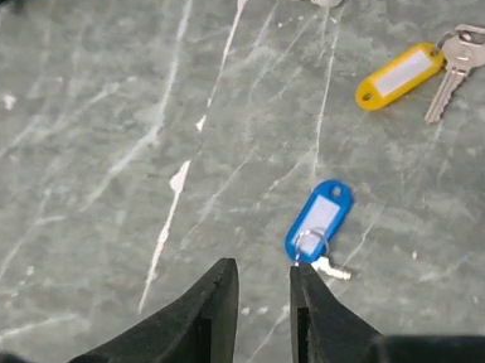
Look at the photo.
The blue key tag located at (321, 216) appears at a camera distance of 26.3 centimeters.
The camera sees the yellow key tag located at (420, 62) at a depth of 25.1 centimeters.
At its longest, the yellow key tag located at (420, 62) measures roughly 4.8 centimeters.
